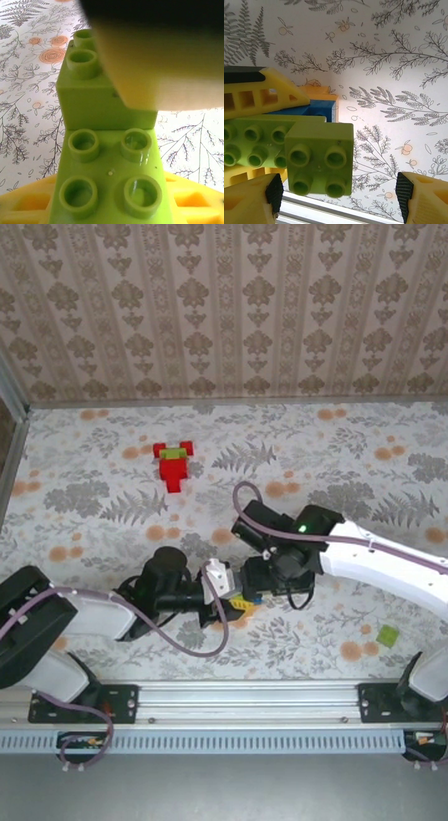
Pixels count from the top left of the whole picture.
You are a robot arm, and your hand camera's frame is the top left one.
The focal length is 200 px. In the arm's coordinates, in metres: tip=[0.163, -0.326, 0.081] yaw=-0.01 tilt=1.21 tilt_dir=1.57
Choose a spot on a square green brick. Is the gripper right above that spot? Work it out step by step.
Square green brick: pixel (95, 94)
Where the gripper would land: (110, 179)
Error right in the picture ≈ -0.002 m
Error up in the picture ≈ 0.004 m
Picture right, in the arm's axes = (cos(yaw), sin(yaw)) = (cos(-0.01), sin(-0.01)) = (1.000, -0.010)
Picture up, in the arm's axes = (-sin(yaw), cos(yaw)) = (0.010, 1.000)
Move = error right * picture right + error up * picture up = -0.002 * (1.000, -0.010) + 0.004 * (0.010, 1.000) = (-0.002, 0.004) m
New position = tip + move = (0.163, -0.326) + (-0.002, 0.004) = (0.161, -0.322) m
Distance to move = sqrt((-0.002)^2 + 0.004^2) = 0.004 m
Lined up (within 0.02 m)? 0.004 < 0.02, so yes
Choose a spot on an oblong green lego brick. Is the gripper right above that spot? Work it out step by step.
Oblong green lego brick: pixel (107, 181)
Where the gripper would land: (110, 179)
Error right in the picture ≈ 0.001 m
Error up in the picture ≈ -0.017 m
Picture right, in the arm's axes = (cos(yaw), sin(yaw)) = (cos(-0.01), sin(-0.01)) = (1.000, -0.010)
Picture up, in the arm's axes = (-sin(yaw), cos(yaw)) = (0.010, 1.000)
Move = error right * picture right + error up * picture up = 0.001 * (1.000, -0.010) + (-0.017) * (0.010, 1.000) = (0.001, -0.017) m
New position = tip + move = (0.163, -0.326) + (0.001, -0.017) = (0.164, -0.343) m
Distance to move = sqrt(0.001^2 + (-0.017)^2) = 0.017 m
Lined up (within 0.02 m)? 0.017 < 0.02, so yes
